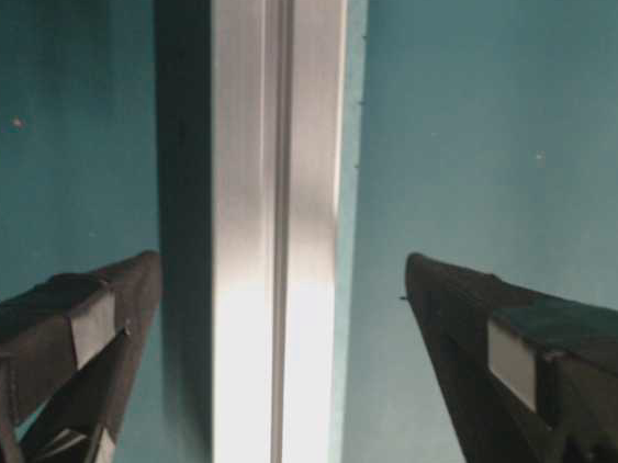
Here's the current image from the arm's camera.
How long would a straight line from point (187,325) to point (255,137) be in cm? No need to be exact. 9 centimetres.
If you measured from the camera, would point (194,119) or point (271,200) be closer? Point (271,200).
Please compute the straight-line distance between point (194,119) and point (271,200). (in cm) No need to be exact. 6 centimetres.
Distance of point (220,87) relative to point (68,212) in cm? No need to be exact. 9 centimetres.
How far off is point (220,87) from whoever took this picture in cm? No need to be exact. 16 centimetres.
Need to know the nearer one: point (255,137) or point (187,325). Point (255,137).
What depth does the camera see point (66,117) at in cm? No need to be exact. 22 centimetres.
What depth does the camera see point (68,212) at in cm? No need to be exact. 22 centimetres.
